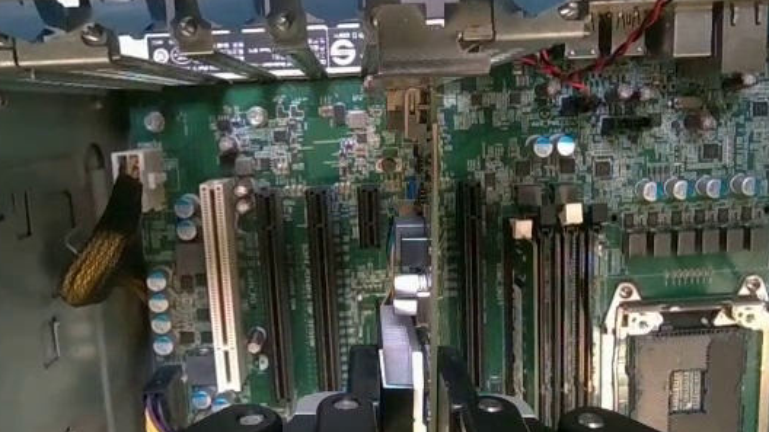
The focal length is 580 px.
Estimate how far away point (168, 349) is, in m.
0.23
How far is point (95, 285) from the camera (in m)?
0.17
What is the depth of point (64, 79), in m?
0.14
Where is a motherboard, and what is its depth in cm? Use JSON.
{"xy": [335, 154], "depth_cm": 23.5}
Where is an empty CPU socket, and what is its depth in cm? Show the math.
Position in the image: (691, 373)
Edge pixels: (634, 388), (740, 388)
Size in pixels = 740 − 634 = 106 px
Physical size ≈ 4.8 cm
Depth = focal length × physical size ÷ size in pixels = 580 × 4.8 ÷ 106 = 26.3 cm
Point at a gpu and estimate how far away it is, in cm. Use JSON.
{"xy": [424, 271], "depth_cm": 15.0}
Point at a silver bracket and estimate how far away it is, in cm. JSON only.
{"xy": [428, 44], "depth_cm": 12.7}
